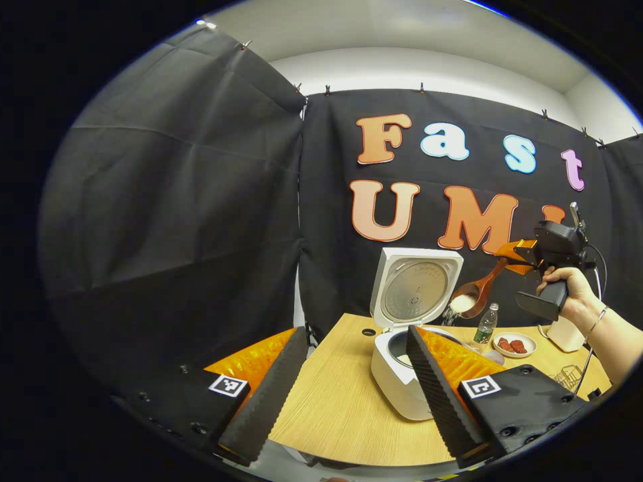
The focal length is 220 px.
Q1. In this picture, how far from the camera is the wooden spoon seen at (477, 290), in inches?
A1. 13.0 inches

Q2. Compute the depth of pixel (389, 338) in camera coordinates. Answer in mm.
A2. 474 millimeters

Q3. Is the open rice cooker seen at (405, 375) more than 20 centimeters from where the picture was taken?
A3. yes

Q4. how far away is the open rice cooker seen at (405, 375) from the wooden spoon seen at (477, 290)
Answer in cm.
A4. 24.7 centimeters

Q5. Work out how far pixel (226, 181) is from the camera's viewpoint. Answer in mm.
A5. 654 millimeters

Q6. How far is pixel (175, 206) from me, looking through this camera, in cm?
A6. 49.1 centimeters

